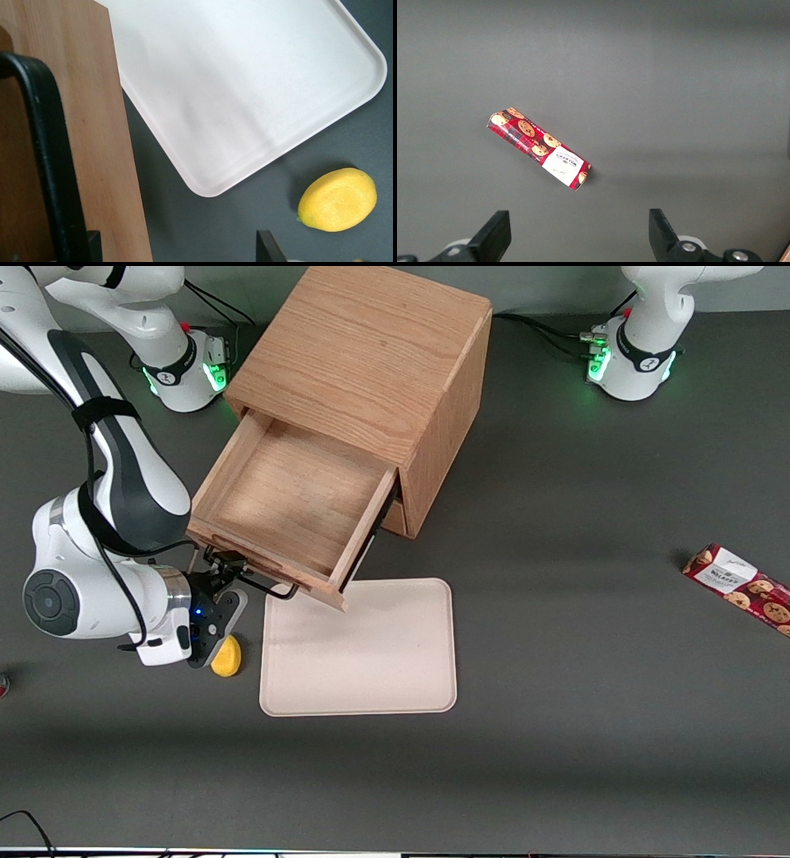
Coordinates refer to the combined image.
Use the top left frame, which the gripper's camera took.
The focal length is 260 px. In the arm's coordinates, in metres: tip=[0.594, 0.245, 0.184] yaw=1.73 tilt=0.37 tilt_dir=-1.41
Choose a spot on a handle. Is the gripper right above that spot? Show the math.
Handle: pixel (48, 152)
Where the gripper would land: (241, 166)
Gap right in the image ≈ -0.023 m
Gap up in the image ≈ 0.058 m
Image right, in the arm's axes = (cos(yaw), sin(yaw)) = (cos(1.73), sin(1.73)) = (-0.159, 0.987)
Image up, in the arm's axes = (-sin(yaw), cos(yaw)) = (-0.987, -0.159)
Move = gap right · image right + gap up · image up = -0.023 · (-0.159, 0.987) + 0.058 · (-0.987, -0.159) = (-0.054, -0.032) m
Target = tip + move = (0.594, 0.245) + (-0.054, -0.032) = (0.540, 0.213) m
Length of the move = √((-0.054)² + (-0.032)²) = 0.063 m
Lined up (within 0.02 m)? 0.063 ≥ 0.02, so no
